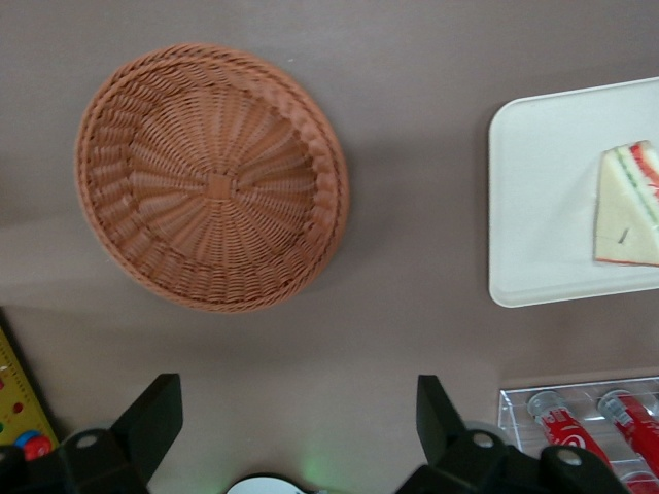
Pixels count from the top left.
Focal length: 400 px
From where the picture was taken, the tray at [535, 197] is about 485 millimetres away.
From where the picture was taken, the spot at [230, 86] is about 422 millimetres away.
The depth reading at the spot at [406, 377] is 595 millimetres.
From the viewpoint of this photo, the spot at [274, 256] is 498 millimetres away.
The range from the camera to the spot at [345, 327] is 561 millimetres.
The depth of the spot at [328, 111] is 446 millimetres.
